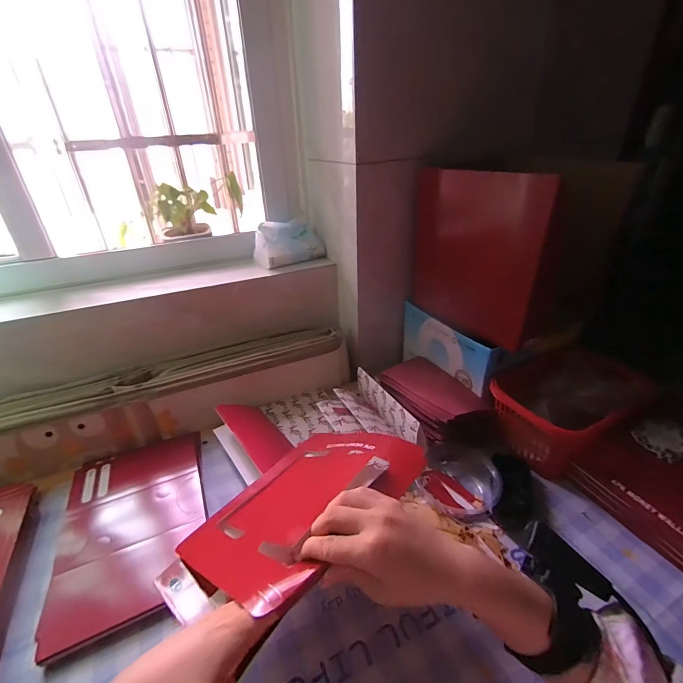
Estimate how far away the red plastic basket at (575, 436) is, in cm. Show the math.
Opposite edges: (515, 452), (623, 365)
Physical size ≈ 21.5 cm
Size in pixels = √((623 − 515)² + (452 − 365)²) = 139 px
Focal length ≈ 360 px
Depth = focal length × physical size ÷ size in pixels = 360 × 21.5 ÷ 139 = 55.7 cm
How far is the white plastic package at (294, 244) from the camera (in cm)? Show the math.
Opposite edges: (254, 247), (324, 247)
Physical size ≈ 14.6 cm
Size in pixels = 324 − 254 = 70 px
Depth = focal length × physical size ÷ size in pixels = 360 × 14.6 ÷ 70 = 75.1 cm
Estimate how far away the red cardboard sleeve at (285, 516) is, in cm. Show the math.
Opposite edges: (208, 590), (394, 436)
Physical size ≈ 26.2 cm
Size in pixels = √((394 − 208)² + (590 − 436)²) = 241 px
Depth = focal length × physical size ÷ size in pixels = 360 × 26.2 ÷ 241 = 39.1 cm
